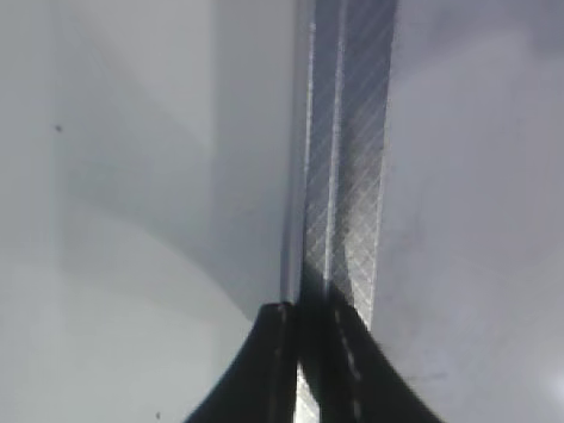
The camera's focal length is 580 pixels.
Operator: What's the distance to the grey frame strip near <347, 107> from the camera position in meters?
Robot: approx. 0.104 m
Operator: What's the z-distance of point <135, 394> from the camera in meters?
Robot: approx. 0.127 m
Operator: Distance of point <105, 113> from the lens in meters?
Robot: approx. 0.108 m
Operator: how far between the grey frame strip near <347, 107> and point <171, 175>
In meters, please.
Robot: approx. 0.036 m
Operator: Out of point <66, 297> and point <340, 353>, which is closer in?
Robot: point <340, 353>
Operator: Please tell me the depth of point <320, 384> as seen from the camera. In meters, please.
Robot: approx. 0.112 m
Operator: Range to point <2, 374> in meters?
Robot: approx. 0.122 m
